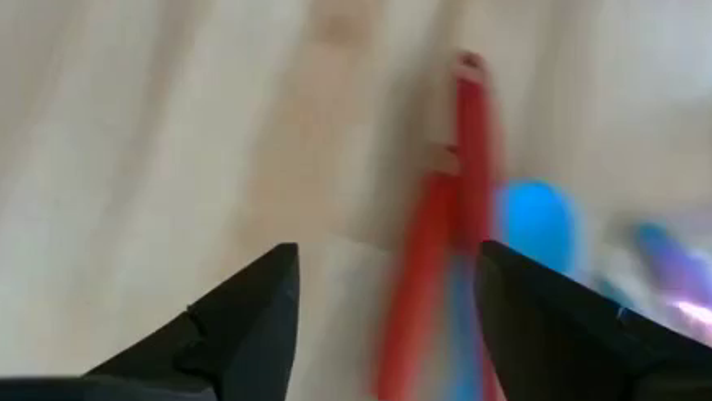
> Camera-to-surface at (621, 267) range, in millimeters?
Roughly 304 millimeters
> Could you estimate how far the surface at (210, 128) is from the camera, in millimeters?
Roughly 243 millimeters
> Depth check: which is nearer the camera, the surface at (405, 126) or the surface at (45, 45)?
The surface at (45, 45)
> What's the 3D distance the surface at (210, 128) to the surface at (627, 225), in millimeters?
Roughly 239 millimeters
